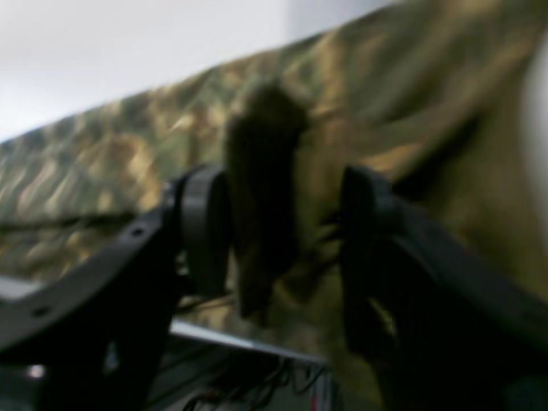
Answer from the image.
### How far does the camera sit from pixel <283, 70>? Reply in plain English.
I'd say 8.0 inches.

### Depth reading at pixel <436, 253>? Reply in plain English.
Its depth is about 2.7 inches.

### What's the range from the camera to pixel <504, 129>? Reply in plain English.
Close to 6.0 inches.

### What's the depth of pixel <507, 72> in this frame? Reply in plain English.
5.9 inches or so.

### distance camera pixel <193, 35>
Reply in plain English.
Pixel <193, 35> sits about 10.2 inches away.

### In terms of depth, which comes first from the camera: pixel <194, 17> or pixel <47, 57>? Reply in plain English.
Closer: pixel <194, 17>

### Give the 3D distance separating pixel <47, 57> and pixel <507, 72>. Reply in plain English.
Estimated: 17.6 inches.

